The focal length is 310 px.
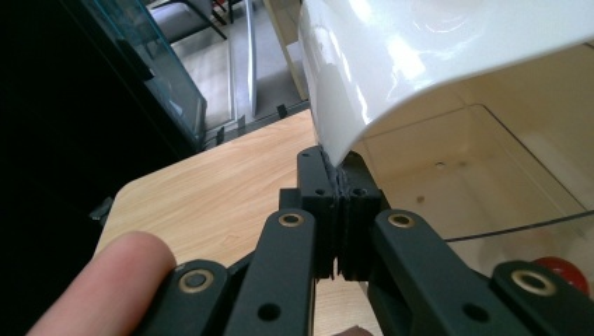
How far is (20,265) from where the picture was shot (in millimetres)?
887

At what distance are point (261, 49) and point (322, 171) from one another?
2.482 metres

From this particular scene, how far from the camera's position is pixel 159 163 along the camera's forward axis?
1.442 m

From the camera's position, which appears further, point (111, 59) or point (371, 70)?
point (111, 59)

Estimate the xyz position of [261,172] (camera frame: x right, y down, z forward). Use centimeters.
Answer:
(-4.7, 0.6, 40.4)

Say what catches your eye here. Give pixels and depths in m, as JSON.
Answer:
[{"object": "white cover", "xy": [420, 56], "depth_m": 0.082}]

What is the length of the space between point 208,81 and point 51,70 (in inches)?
50.65

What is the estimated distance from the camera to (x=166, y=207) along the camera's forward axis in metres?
0.422

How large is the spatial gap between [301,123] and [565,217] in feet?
1.024

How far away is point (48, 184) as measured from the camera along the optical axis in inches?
43.49

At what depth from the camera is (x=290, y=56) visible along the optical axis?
1672 mm

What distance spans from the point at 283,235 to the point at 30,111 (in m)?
1.381

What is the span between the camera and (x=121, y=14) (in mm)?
1267

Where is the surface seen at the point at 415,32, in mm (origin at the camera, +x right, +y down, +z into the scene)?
(34, -39, 86)

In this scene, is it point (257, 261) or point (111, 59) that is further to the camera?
point (111, 59)

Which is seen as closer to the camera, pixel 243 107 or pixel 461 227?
pixel 461 227

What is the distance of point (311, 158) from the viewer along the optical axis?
0.112 metres

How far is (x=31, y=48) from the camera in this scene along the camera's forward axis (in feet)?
3.339
